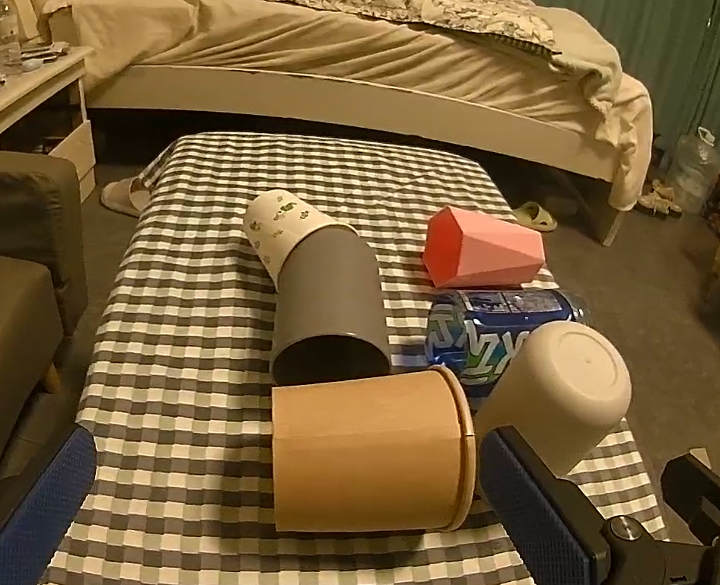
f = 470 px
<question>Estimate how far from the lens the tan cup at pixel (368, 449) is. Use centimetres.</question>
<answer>19.2 centimetres from the camera.</answer>
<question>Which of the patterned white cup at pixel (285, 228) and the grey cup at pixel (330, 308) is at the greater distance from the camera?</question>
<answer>The patterned white cup is further away.</answer>
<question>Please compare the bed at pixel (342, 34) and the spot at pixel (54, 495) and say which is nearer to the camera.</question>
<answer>Should be the spot at pixel (54, 495).</answer>
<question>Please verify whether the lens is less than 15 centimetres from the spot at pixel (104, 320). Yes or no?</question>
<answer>no</answer>
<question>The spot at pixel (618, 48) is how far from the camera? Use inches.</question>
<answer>Estimated at 97.8 inches.</answer>
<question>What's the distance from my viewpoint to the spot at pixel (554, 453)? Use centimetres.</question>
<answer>Its depth is about 21.7 centimetres.</answer>
